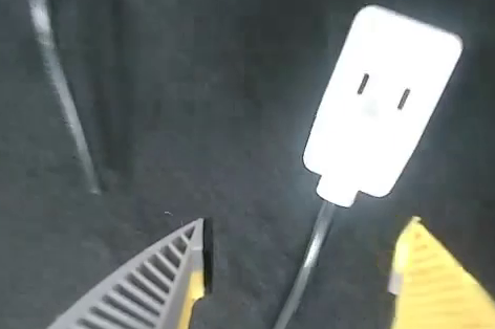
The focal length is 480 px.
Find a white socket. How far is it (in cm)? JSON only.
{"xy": [381, 104], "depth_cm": 13.4}
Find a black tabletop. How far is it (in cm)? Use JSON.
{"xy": [119, 41], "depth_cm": 16.2}
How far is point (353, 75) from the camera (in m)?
0.133
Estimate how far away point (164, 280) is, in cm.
10.3
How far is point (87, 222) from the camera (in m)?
0.183
